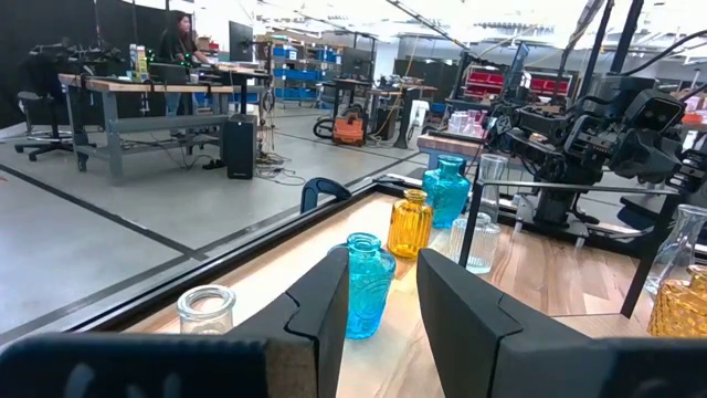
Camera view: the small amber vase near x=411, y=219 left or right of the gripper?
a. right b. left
a.
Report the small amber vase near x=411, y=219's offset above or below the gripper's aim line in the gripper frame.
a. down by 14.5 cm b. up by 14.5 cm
a.
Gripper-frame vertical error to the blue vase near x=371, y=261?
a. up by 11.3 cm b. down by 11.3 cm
b.
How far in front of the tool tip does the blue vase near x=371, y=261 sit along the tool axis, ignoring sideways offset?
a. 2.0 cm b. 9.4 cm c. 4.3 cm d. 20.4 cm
d.
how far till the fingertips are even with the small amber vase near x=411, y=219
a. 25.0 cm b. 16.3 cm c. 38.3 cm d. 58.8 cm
c.
